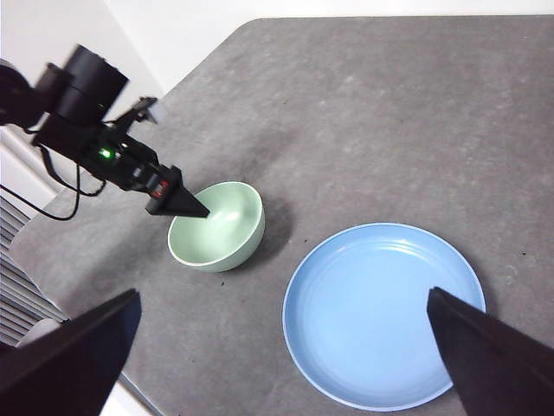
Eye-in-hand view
* **measured depth of the plate at (384, 313):** 0.41 metres
* **closer to viewer point (455, 283) vs point (127, 381):** point (455, 283)
* **distance camera to the bowl at (215, 224):** 0.57 metres
* **straight-line distance point (401, 110) to the bowl at (215, 224):** 0.33 metres
